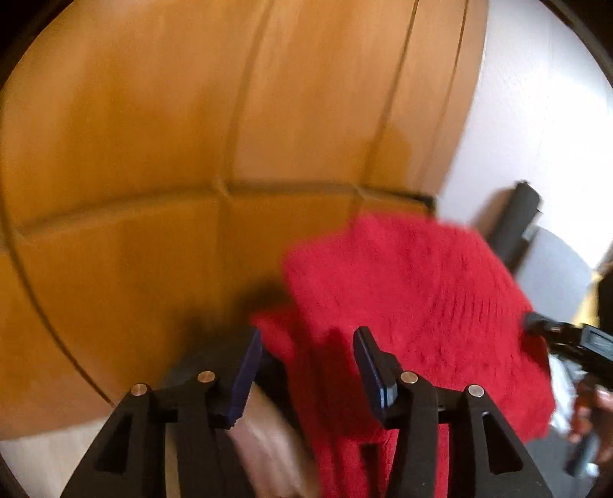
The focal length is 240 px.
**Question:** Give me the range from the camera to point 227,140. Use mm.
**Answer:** 306 mm.

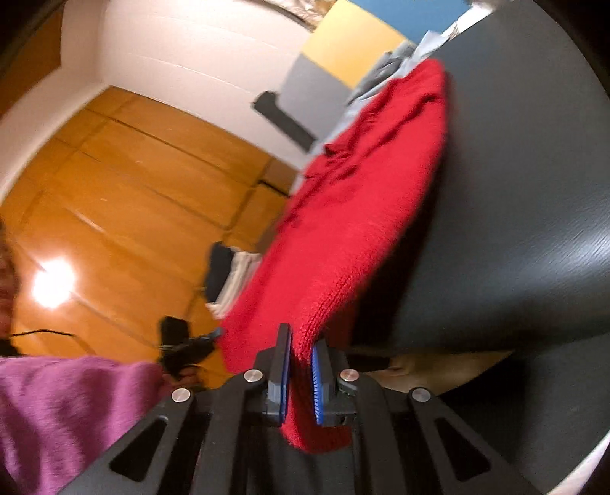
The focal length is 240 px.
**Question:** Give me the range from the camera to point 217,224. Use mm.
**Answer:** 1318 mm.

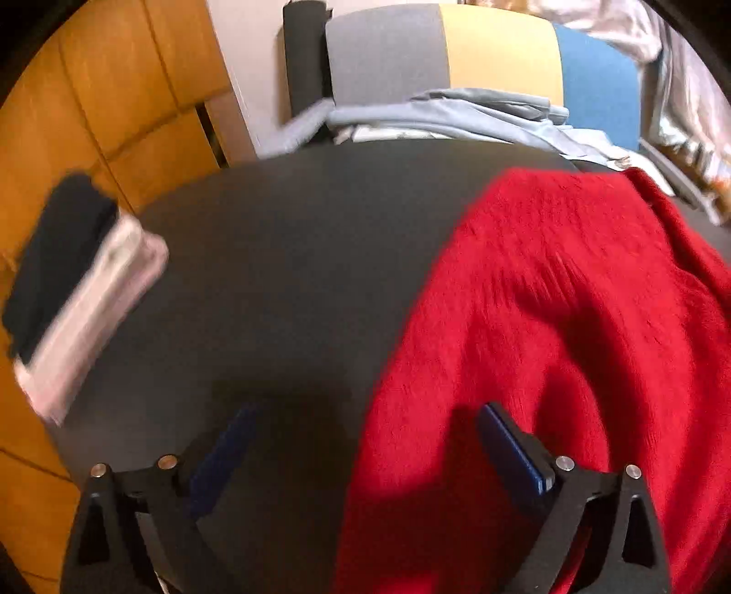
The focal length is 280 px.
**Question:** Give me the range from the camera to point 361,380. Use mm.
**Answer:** 163 mm.

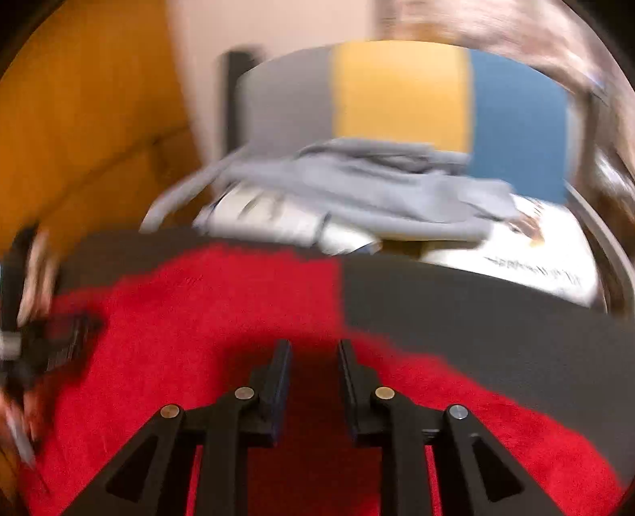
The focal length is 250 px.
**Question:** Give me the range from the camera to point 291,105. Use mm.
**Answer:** 702 mm.

